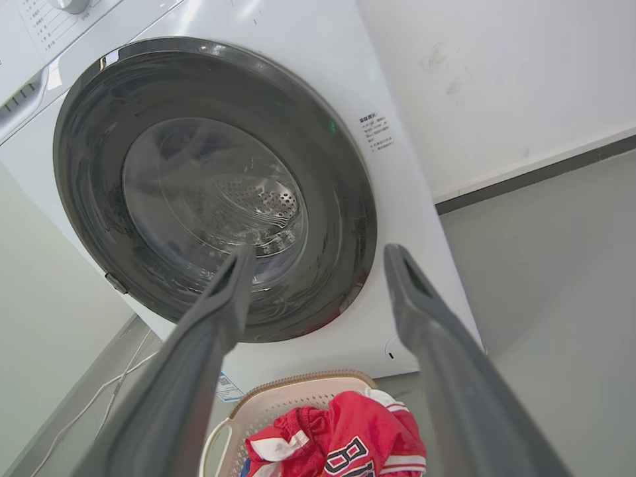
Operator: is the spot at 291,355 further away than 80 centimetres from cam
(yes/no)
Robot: no
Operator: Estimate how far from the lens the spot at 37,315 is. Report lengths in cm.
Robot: 109.4 centimetres
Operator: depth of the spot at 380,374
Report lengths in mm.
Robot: 668 millimetres
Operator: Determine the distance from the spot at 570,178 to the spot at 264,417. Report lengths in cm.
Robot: 104.5 centimetres
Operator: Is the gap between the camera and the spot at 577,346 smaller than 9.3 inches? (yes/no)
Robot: no
